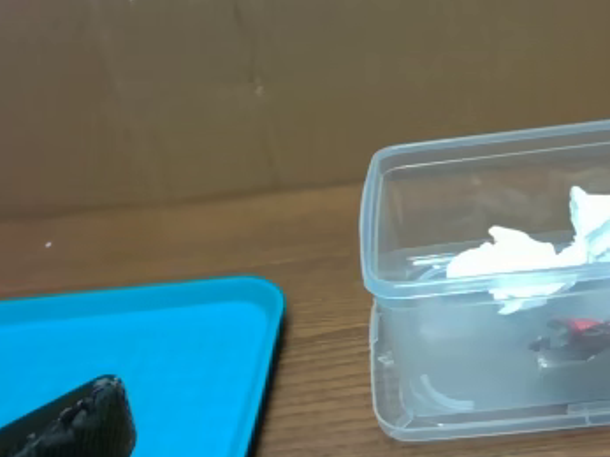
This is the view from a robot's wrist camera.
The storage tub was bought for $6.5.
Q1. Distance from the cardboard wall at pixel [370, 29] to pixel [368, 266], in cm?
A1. 34.5 centimetres.

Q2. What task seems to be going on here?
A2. A gripper seems to be moving things between a tray and a container, perhaps to sort or tidy them.

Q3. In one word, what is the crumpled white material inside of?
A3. Container

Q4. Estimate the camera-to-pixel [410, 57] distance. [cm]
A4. 56.3 centimetres.

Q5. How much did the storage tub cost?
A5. The storage tub cost $6.5.

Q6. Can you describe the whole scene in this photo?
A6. A bright blue tray and a clear plastic container sit on a brown wood-grain surface, with a plain brown backdrop behind them. The container holds some crumpled white material and a small dark and red item. A black gripper tip pokes in at the lower left.

